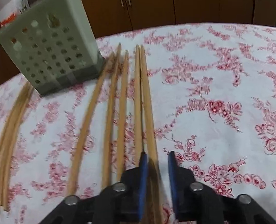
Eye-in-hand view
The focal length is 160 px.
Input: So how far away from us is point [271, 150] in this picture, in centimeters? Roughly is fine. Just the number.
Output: 10
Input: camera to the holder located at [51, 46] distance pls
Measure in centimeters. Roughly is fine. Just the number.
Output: 18
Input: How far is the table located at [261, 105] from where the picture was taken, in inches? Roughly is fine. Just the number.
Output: 5
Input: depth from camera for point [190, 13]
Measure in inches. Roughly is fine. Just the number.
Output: 43
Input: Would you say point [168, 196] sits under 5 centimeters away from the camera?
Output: no
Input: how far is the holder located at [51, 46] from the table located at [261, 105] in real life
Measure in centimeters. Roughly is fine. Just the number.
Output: 27
